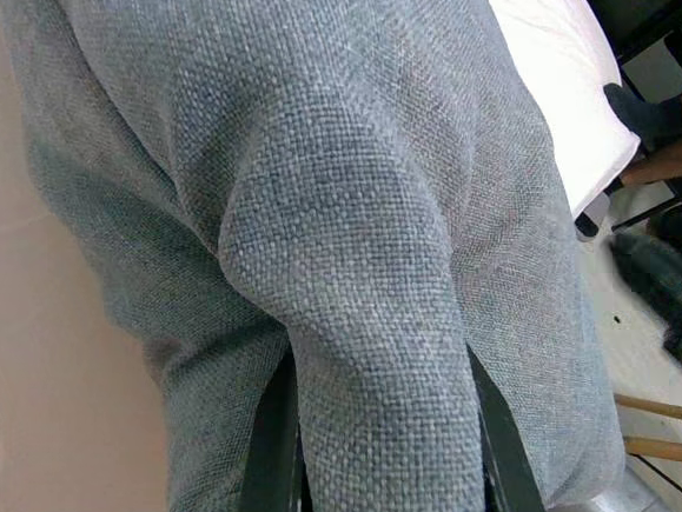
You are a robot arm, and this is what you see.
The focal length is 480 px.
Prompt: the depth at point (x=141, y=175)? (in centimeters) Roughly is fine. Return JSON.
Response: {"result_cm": 10}

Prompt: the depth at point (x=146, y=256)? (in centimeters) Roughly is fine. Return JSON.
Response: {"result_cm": 11}

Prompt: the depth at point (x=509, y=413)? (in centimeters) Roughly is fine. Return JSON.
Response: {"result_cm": 7}

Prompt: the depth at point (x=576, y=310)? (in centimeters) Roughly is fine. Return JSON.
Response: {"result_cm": 14}

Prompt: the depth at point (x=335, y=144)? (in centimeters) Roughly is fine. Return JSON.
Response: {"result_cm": 6}

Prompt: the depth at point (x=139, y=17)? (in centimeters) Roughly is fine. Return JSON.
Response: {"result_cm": 7}

